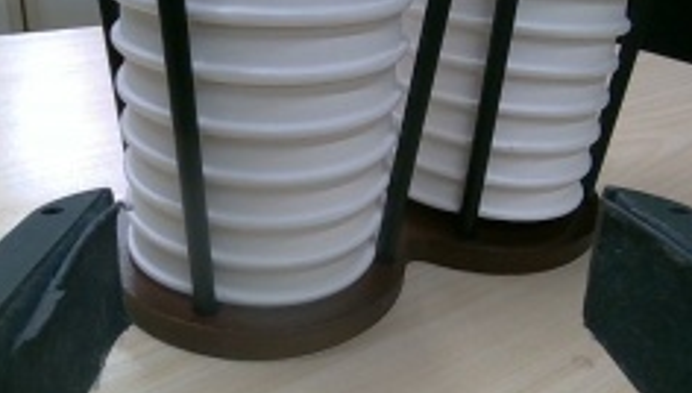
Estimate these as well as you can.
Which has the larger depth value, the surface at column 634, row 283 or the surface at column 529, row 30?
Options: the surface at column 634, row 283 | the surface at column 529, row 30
the surface at column 529, row 30
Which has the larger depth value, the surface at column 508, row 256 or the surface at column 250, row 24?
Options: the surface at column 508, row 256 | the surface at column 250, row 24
the surface at column 508, row 256
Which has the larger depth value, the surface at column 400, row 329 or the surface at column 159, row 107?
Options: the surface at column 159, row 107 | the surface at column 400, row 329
the surface at column 400, row 329
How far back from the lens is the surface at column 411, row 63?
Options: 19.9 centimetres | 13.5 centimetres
19.9 centimetres
